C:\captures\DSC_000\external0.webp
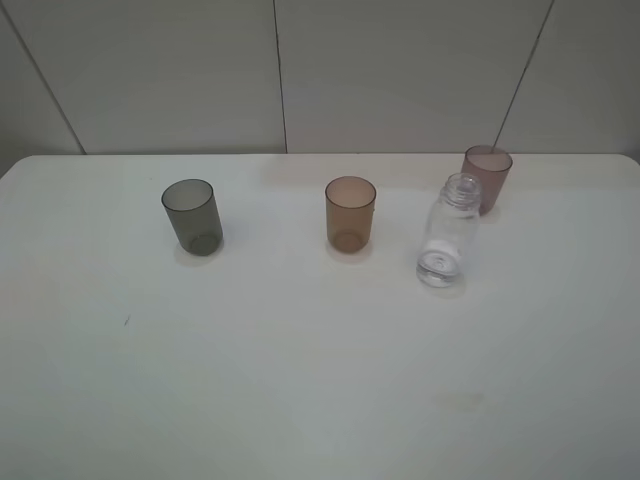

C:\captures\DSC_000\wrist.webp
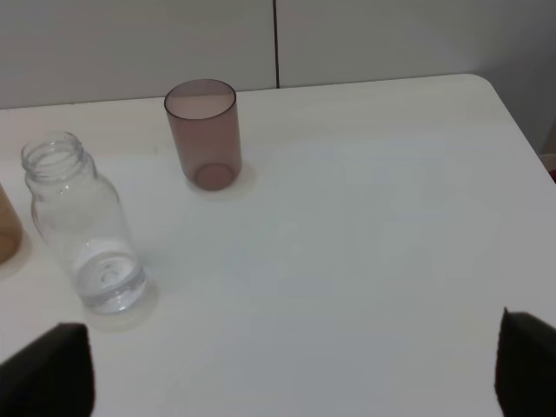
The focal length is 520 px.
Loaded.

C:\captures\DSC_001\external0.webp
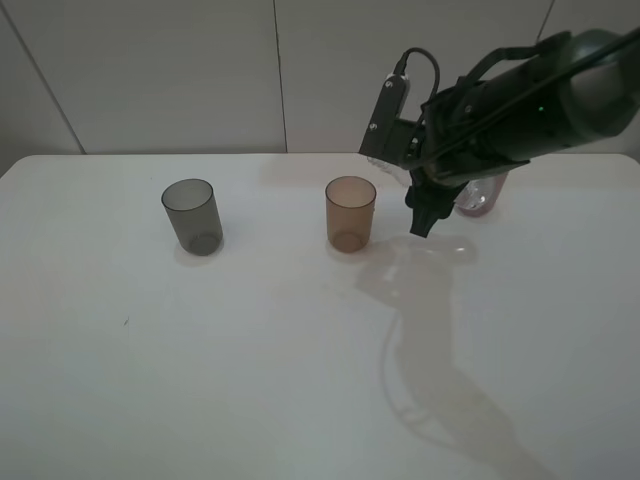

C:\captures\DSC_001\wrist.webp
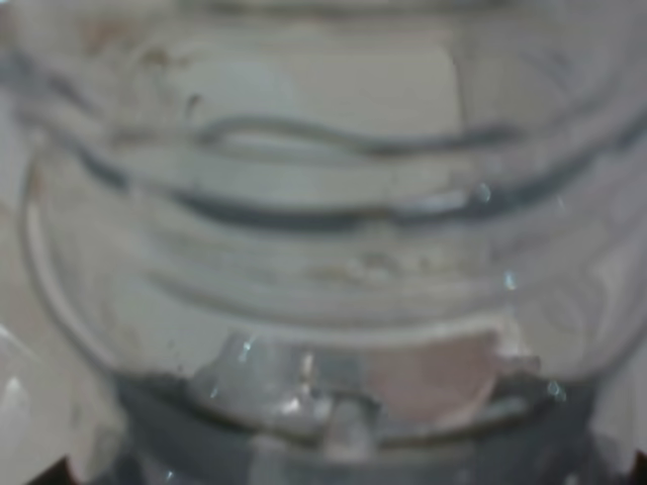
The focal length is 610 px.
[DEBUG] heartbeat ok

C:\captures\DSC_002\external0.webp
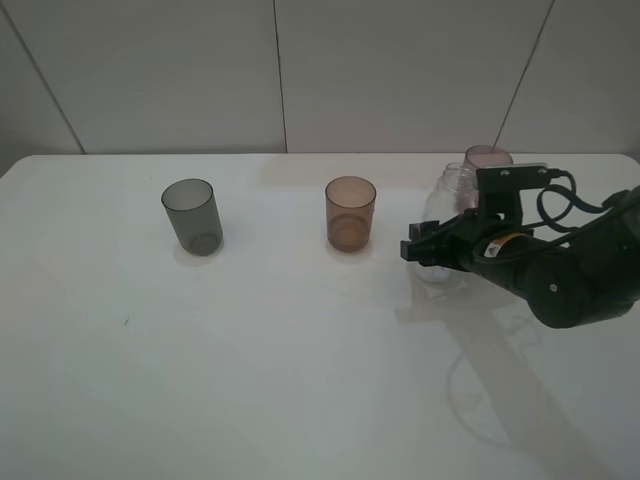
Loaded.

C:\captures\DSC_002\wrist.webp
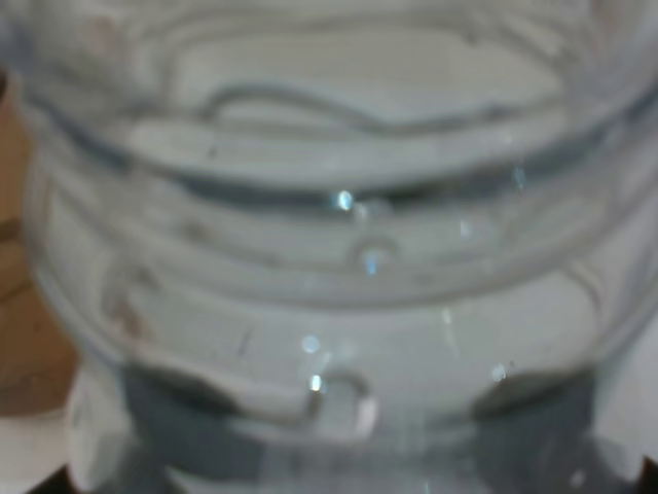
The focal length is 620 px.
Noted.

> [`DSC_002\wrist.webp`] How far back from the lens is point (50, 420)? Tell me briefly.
Roughly 7.6 inches from the viewpoint.
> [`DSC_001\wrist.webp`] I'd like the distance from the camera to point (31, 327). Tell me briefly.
About 8.2 inches.
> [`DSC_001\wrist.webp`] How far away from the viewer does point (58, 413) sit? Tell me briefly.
Roughly 8.5 inches.
